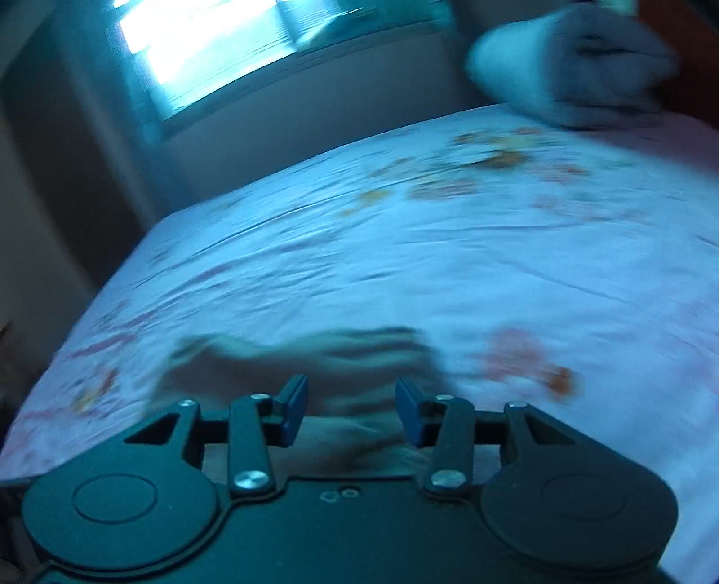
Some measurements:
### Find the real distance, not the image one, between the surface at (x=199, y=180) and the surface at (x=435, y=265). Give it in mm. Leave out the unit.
1708

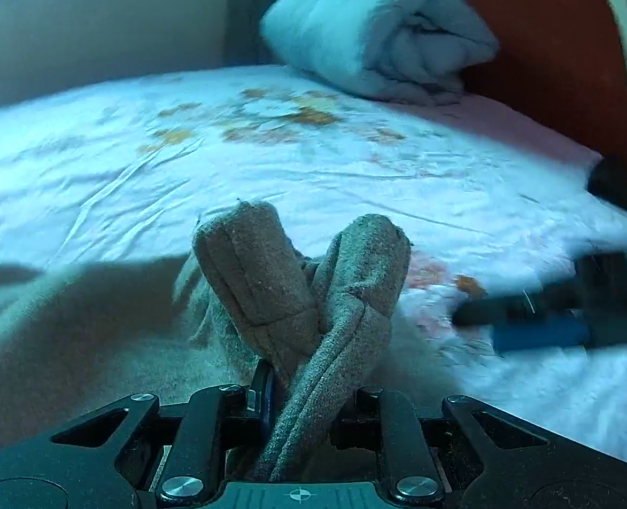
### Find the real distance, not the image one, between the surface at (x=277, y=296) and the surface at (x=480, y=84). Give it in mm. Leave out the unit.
1272

